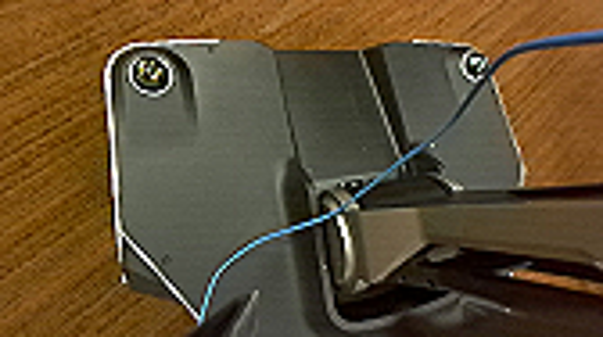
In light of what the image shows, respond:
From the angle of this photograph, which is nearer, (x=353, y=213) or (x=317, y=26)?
(x=353, y=213)

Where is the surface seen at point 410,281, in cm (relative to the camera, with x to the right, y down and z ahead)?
(10.2, 10.5, 30.2)

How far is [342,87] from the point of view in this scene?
556 mm

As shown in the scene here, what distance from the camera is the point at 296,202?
41.7 centimetres

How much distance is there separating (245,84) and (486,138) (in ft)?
1.41

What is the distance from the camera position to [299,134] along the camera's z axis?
48.7 cm

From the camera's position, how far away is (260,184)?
422 millimetres

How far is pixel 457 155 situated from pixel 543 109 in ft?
2.46

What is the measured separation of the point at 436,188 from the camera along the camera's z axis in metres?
0.34

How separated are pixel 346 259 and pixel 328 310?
0.245 feet

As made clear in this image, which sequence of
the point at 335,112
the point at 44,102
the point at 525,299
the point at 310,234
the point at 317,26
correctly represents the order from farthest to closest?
the point at 317,26, the point at 44,102, the point at 335,112, the point at 310,234, the point at 525,299

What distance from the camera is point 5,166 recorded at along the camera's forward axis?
590mm

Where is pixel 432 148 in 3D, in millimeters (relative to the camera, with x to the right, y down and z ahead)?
(216, -33, 537)

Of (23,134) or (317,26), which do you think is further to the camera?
(317,26)

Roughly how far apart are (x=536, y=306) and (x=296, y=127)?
354 mm

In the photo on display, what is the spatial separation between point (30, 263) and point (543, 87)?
4.735 ft

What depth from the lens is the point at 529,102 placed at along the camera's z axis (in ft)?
3.42

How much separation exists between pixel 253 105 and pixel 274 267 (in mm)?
217

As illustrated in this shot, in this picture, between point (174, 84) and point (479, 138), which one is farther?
point (479, 138)

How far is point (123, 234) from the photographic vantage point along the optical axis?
367 mm

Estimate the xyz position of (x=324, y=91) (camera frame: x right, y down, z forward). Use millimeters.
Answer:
(39, -128, 540)

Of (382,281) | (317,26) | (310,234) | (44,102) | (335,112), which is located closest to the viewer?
(382,281)

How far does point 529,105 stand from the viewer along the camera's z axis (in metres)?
1.04
